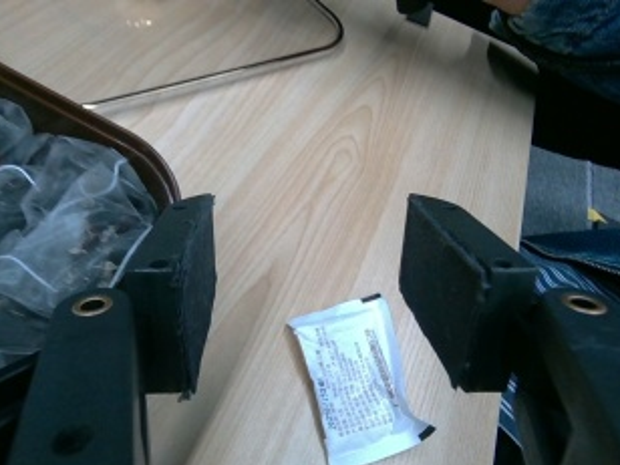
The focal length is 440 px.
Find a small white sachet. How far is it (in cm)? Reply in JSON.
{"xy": [347, 335], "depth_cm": 20.0}
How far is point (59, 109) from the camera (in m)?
0.159
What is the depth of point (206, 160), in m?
0.244
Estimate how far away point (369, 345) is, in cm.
19.9
